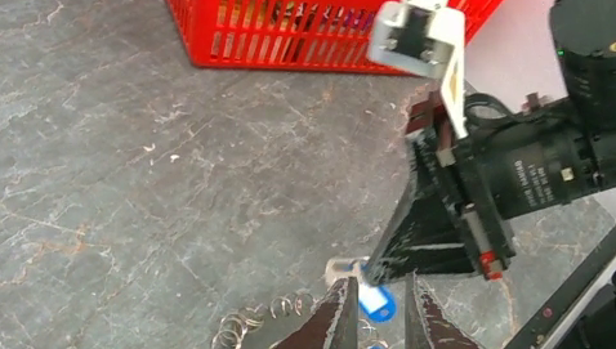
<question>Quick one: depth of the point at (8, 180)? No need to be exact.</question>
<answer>500 mm.</answer>
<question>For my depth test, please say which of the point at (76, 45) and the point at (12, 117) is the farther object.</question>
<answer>The point at (76, 45).</answer>
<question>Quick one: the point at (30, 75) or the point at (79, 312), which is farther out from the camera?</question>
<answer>The point at (30, 75).</answer>
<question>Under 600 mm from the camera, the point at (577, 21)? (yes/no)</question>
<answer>Yes.</answer>
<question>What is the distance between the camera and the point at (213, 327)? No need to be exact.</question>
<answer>460 mm.</answer>
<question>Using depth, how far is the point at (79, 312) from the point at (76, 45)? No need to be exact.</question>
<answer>319 mm.</answer>
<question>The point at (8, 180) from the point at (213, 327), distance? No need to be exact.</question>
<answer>211 mm.</answer>
